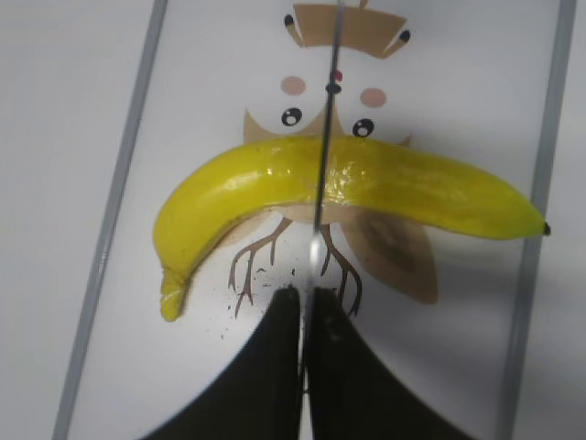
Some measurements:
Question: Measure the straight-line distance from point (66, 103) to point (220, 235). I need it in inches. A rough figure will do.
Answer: 5 inches

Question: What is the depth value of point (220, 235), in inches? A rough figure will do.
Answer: 9 inches

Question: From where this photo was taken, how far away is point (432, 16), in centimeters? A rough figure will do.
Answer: 23 centimeters

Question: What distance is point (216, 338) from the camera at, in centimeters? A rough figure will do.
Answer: 24 centimeters

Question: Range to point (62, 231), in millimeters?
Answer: 256 millimeters

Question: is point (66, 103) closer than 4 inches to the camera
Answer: no

